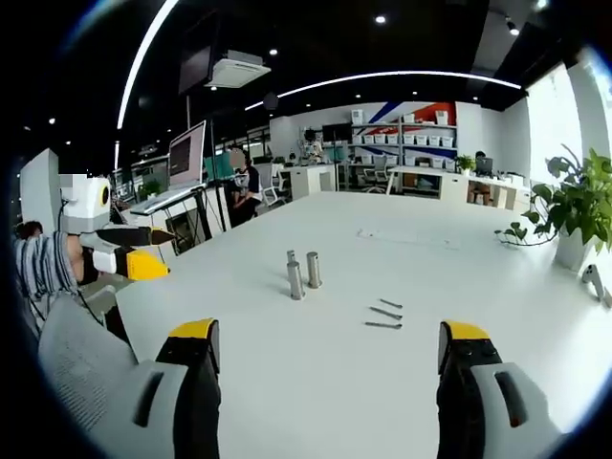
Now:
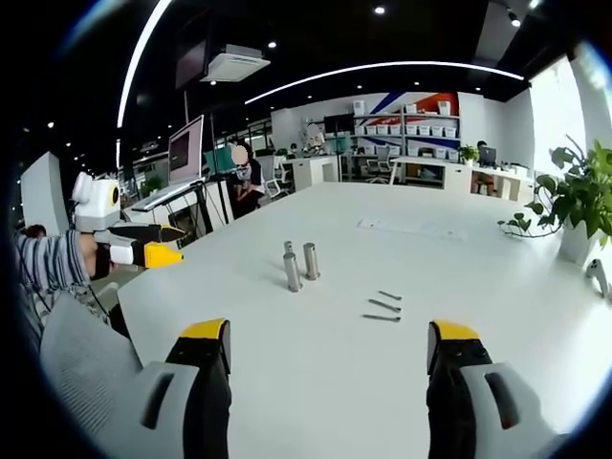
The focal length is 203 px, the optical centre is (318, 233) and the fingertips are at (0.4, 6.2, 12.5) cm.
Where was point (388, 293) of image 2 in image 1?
[388, 301]
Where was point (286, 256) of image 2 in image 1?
[289, 265]
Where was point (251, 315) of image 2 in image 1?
[253, 322]
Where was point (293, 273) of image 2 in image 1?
[296, 282]
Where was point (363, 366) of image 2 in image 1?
[366, 372]
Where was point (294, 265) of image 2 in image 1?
[297, 273]
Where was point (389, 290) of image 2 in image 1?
[390, 298]
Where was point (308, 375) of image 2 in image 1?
[311, 380]
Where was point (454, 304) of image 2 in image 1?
[453, 311]
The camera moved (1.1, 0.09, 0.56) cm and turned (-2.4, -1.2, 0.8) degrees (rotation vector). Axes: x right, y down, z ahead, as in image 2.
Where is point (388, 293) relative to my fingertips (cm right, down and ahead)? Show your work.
Same point in image 1: (388, 301)
Lens distortion: small
Corrected for the turn = (388, 301) rotated by (2.4, 1.2, -0.8) degrees = (393, 291)
Parallax in x = 393 - 388 = 5 px, too small to triangulate
Depth: about 30.1 cm
Right of the camera: about 11.1 cm
Down from the camera: about 9.4 cm
From the fingertips = (right, down, depth) - fingertips = (11.1, 9.4, 30.1) - (0.4, 6.2, 12.5) = (10.7, 3.2, 17.6) cm
If I closed now, would that point be between the fingertips? no
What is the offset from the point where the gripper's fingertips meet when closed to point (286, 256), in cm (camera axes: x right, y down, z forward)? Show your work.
Same point in image 1: (289, 265)
Lens distortion: small
Corrected for the turn = (289, 265) rotated by (2.4, 1.2, -0.8) degrees = (294, 257)
Parallax in x = 294 - 286 = 8 px, too small to triangulate
Depth: about 31.2 cm
Right of the camera = (x - centre x) * depth / focal length = (286 - 318) * 31.2 / 203 = -4.9 cm
Down from the camera = (y - centre y) * depth / focal length = (256 - 233) * 31.2 / 203 = 3.5 cm
From the fingertips = (right, down, depth) - fingertips = (-4.9, 3.5, 31.2) - (0.4, 6.2, 12.5) = (-5.3, -2.7, 18.7) cm
If I closed now, would that point be between the fingertips? no
